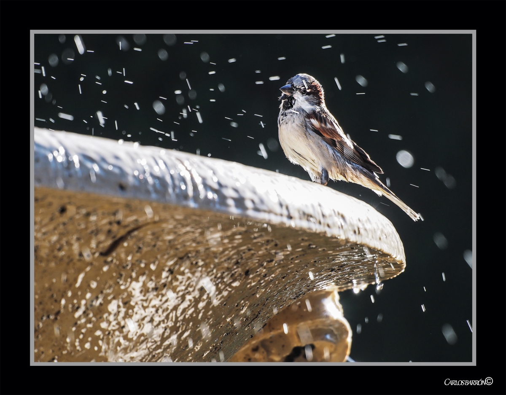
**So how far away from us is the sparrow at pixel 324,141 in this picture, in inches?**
~21.7 in

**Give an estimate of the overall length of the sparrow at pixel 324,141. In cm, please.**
~14.3 cm

